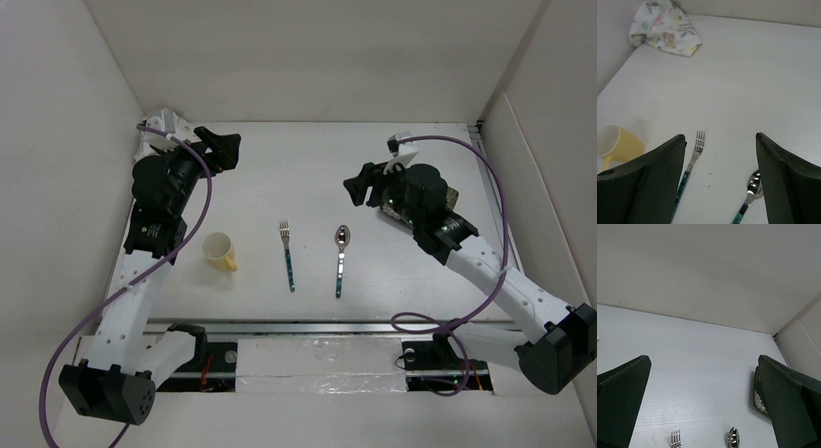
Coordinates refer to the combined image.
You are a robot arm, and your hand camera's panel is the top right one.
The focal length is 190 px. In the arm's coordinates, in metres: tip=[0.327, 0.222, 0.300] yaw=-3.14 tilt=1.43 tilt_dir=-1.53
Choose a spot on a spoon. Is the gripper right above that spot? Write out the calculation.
Spoon: at (753, 186)
Where the gripper would land: (762, 190)
Error right in the image ≈ -0.016 m
Error up in the image ≈ 0.005 m
Image right, in the arm's axes = (cos(yaw), sin(yaw)) = (cos(-3.14), sin(-3.14)) = (-1.000, -0.002)
Image up, in the arm's axes = (-sin(yaw), cos(yaw)) = (0.002, -1.000)
Move = error right × image right + error up × image up = -0.016 × (-1.000, -0.002) + 0.005 × (0.002, -1.000) = (0.016, -0.005) m
Target = tip + move = (0.327, 0.222) + (0.016, -0.005) = (0.343, 0.217) m
Distance to move = √(0.016² + (-0.005)²) = 0.017 m
Lined up (within 0.02 m)? 0.017 < 0.02, so yes
